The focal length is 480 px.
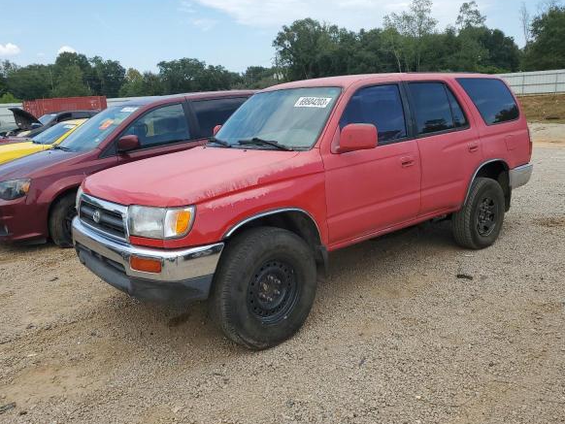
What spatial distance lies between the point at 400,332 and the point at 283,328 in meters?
0.88

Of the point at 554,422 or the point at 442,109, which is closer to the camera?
the point at 554,422

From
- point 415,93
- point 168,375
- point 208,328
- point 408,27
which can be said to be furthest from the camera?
point 408,27

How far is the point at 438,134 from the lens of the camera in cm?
454

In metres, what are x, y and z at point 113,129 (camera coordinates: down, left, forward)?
(-1.06, 2.18, 6.19)

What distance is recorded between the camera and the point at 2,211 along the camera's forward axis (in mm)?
5659

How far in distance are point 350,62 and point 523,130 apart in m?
78.5

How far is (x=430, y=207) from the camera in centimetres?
455

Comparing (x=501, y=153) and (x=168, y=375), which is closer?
(x=168, y=375)

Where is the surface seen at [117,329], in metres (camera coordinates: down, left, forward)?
(0.95, 1.33, 3.86)

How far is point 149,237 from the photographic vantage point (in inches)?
119

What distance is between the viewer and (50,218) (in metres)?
5.92

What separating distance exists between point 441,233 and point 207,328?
3356mm

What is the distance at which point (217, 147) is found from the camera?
13.7 feet

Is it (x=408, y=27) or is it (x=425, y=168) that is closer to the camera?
(x=425, y=168)

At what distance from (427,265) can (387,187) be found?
48.1 inches

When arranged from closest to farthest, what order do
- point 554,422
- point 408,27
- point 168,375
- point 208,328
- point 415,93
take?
point 554,422
point 168,375
point 208,328
point 415,93
point 408,27

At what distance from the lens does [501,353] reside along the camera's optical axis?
318 cm

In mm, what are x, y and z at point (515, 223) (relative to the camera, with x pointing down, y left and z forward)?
(151, -3017, 6103)

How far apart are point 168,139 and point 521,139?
4376 millimetres

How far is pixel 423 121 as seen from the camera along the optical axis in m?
4.47

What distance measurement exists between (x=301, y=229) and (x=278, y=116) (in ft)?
3.53

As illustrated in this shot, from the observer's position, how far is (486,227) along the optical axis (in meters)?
5.26
